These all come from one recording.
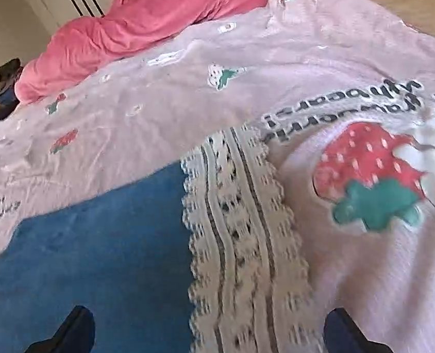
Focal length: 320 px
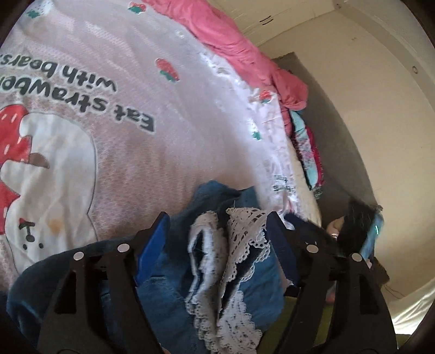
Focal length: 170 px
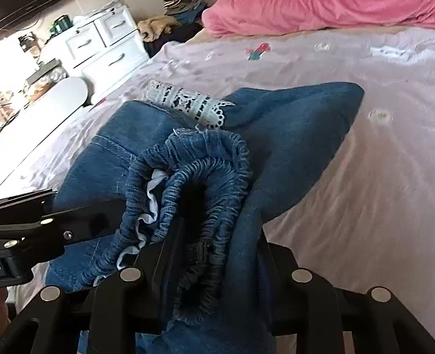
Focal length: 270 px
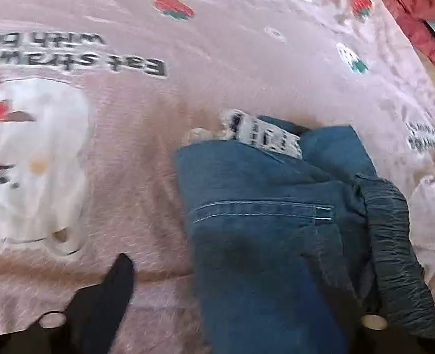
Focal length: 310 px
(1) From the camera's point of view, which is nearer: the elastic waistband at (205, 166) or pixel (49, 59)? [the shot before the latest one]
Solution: The elastic waistband at (205, 166).
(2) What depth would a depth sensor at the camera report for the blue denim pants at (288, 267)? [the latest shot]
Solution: 5.6 inches.
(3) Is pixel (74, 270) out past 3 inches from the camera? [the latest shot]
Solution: Yes.
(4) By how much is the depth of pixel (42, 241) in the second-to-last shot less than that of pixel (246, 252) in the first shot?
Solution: 3.0 inches.
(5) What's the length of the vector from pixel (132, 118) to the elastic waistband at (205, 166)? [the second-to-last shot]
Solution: 3.3 inches.
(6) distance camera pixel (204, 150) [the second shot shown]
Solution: 9.7 inches.
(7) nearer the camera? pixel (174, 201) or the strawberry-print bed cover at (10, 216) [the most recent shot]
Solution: The strawberry-print bed cover at (10, 216).
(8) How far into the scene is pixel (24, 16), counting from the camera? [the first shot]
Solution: 100.9 inches.
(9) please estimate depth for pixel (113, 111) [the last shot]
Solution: 8.5 inches.
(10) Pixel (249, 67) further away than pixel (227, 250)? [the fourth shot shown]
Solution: Yes.
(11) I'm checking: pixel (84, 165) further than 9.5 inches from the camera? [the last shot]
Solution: No.
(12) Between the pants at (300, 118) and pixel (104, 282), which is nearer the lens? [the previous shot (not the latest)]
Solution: Pixel (104, 282).
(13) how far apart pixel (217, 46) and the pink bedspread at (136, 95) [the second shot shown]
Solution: 24.0 inches.
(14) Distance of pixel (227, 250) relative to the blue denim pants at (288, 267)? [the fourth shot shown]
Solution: 1.2 inches.
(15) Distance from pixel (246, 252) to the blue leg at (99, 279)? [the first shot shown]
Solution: 4.4 inches.
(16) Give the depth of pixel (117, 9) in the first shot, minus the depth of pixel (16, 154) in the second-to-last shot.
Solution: -7.6 inches.
